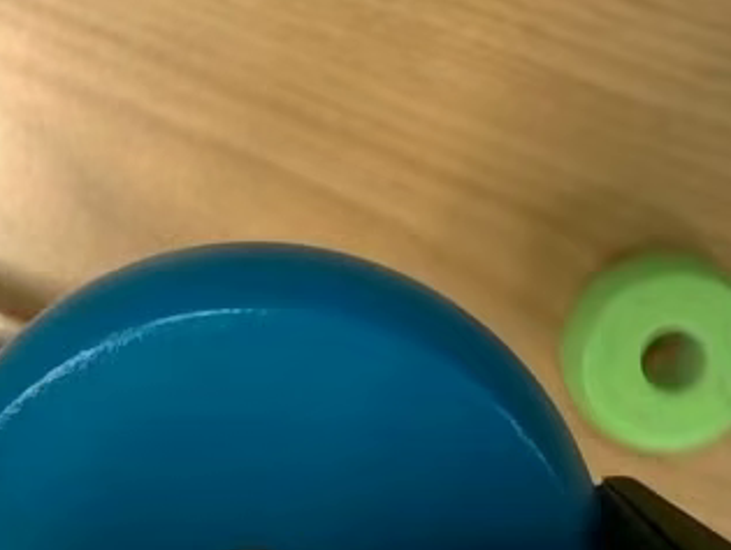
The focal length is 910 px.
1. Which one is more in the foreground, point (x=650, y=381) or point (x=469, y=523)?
Point (x=469, y=523).
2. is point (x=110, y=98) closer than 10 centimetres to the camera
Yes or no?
No.
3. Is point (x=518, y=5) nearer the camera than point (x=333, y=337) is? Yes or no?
No.
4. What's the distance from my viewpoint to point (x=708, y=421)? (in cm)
25.3 centimetres.
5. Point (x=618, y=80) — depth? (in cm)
25.3 centimetres.
